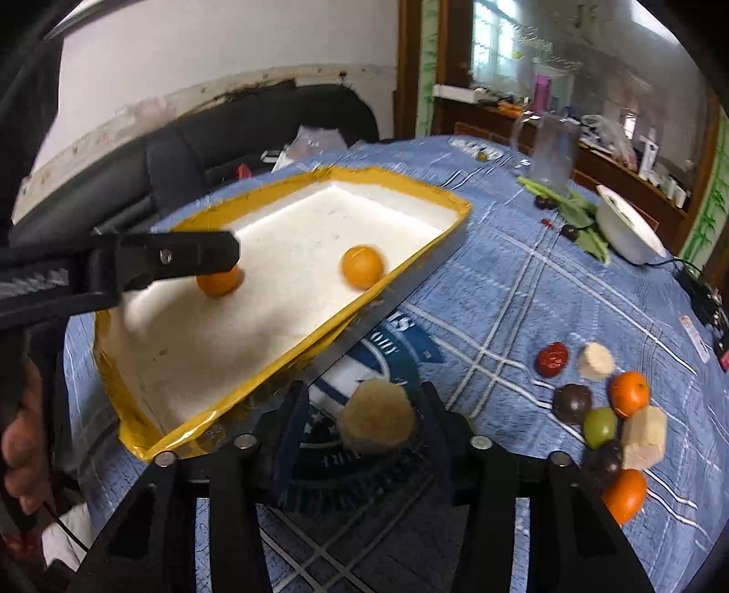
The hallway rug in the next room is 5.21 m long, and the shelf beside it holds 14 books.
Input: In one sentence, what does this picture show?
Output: It shows a black gripper above a pale chunk on a cloth-covered table, beside an open box and a scattering of small fruit-like items.
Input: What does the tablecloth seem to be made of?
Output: Blue denim-like fabric
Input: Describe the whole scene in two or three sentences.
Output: A black gripper reaches over a table covered with a blue patterned cloth, where a white box with a yellow rim holds two orange round items. Several small fruit-like items and pale chunks lie on the cloth, with a clear pitcher, a white bowl and some green leaves farther back. Behind the table are a black padded seat and a wooden-framed mirror above a cluttered ledge.
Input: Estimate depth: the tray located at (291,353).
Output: From the viewpoint of this photo, the tray located at (291,353) is 11.2cm away.
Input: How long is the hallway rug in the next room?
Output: The hallway rug is 5.21 m long.
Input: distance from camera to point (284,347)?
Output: From the viewpoint of this photo, point (284,347) is 16.9cm away.
